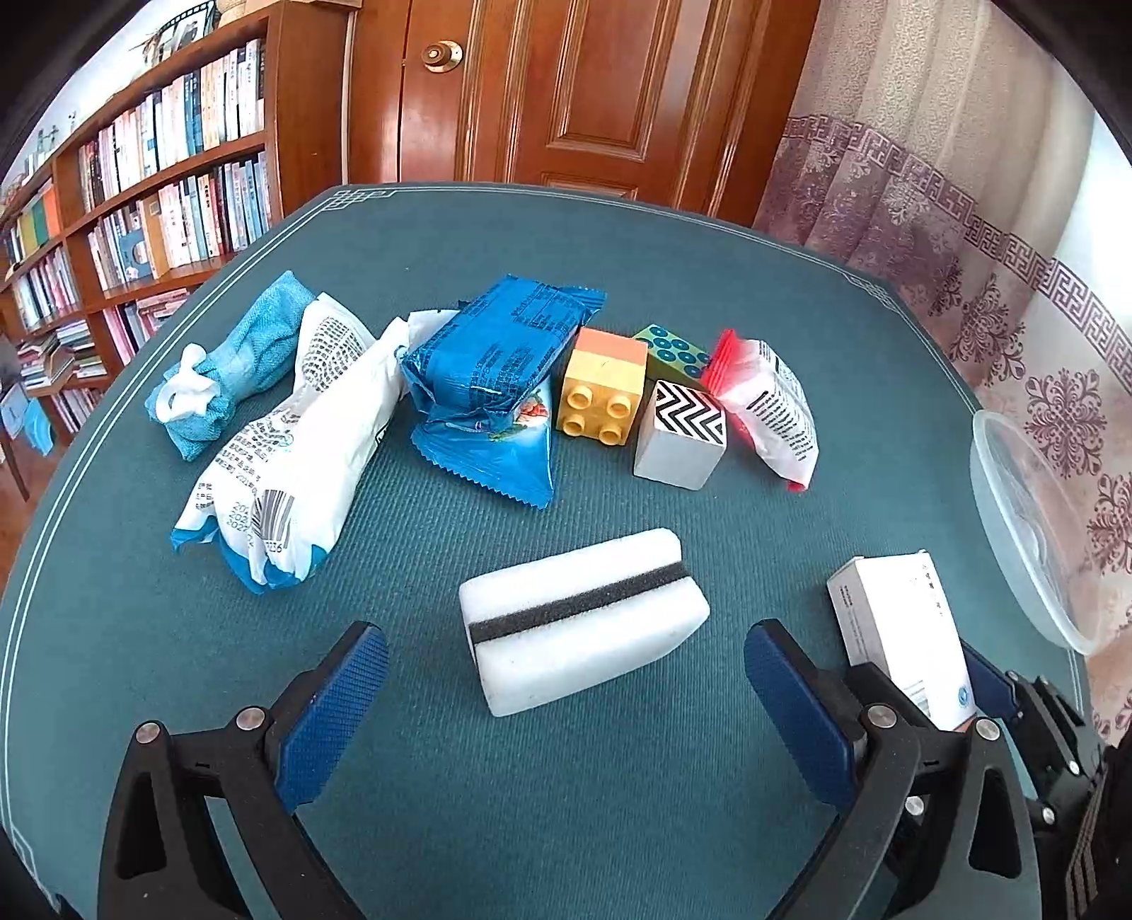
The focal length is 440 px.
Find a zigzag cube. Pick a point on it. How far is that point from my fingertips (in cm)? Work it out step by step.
Where the fingertips would meet: at (568, 610), depth ≈ 13.1 cm
Zigzag cube: at (683, 436), depth ≈ 15.8 cm
Ahead = object depth - fingertip depth = 15.8 - 13.1 = 2.7 cm
Right of the fingertips ≈ 4.3 cm
Down from the fingertips ≈ -5.7 cm
Total distance = √(ahead² + right² + down²) = √(2.7² + 4.3² + (-5.7)²) = 7.6 cm
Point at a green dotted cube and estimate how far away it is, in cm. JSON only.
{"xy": [673, 351], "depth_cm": 21.4}
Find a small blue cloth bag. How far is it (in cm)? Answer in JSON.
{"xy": [234, 369], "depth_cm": 15.3}
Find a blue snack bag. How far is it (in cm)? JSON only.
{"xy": [489, 354], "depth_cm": 14.4}
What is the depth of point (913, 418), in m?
0.257
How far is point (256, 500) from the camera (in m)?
0.107
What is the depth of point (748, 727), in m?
0.124
